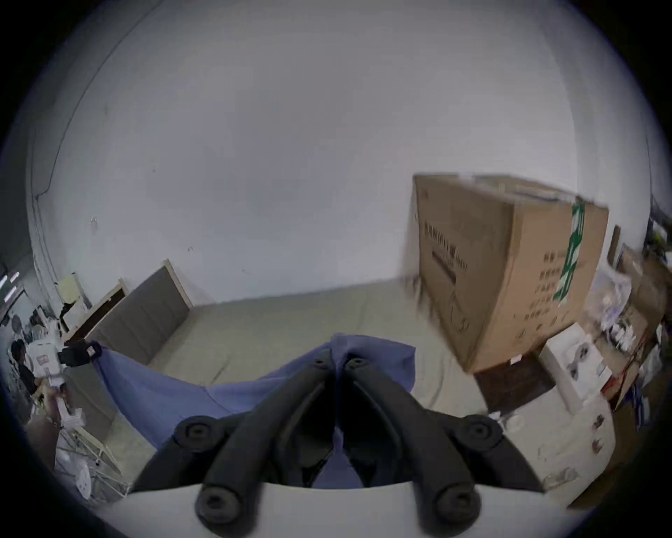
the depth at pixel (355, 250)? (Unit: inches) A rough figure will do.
38 inches

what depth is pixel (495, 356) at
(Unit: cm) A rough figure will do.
45 centimeters

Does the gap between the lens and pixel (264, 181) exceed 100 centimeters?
no

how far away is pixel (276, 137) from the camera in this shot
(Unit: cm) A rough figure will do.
73 centimeters

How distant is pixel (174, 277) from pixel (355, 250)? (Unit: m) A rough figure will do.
1.24 meters

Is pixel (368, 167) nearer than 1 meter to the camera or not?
yes

